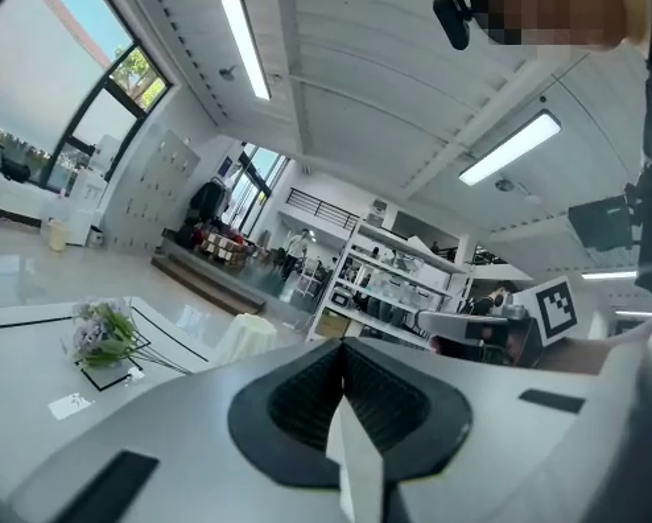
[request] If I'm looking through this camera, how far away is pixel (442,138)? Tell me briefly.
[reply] Around 1.59 meters.
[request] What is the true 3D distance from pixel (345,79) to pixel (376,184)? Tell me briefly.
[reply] Approximately 1.74 meters.
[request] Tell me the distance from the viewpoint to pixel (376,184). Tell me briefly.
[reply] 3.01 meters, roughly.
